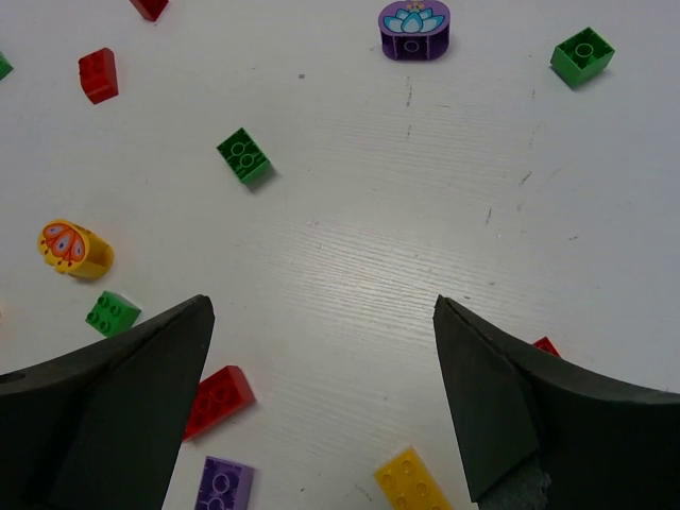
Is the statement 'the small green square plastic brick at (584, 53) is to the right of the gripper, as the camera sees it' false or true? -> true
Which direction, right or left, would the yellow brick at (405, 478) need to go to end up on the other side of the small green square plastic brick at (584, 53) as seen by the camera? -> right
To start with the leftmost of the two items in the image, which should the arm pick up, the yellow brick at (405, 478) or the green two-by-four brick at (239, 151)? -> the green two-by-four brick
